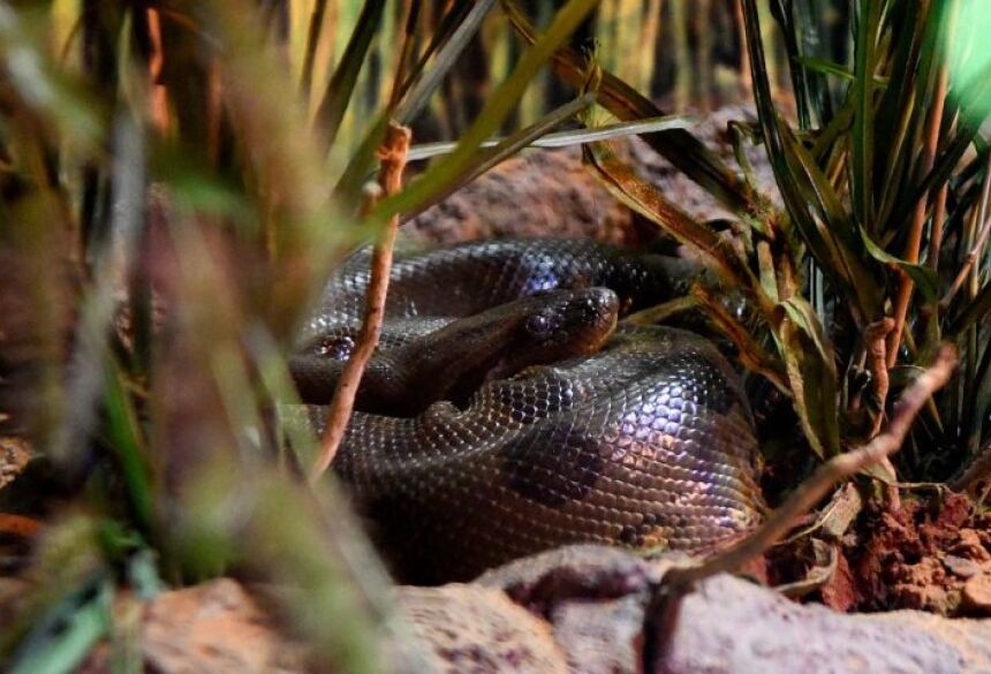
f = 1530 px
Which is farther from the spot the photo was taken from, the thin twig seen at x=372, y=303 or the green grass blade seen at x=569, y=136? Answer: the green grass blade
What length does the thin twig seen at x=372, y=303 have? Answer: 234 millimeters
